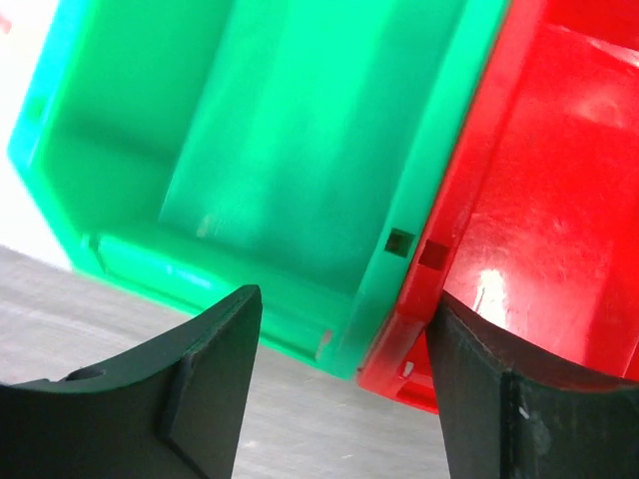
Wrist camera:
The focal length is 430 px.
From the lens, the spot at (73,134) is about 146 millimetres away.
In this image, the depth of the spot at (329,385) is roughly 197 millimetres.
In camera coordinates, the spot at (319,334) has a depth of 146 millimetres.
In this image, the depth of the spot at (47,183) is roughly 142 millimetres.
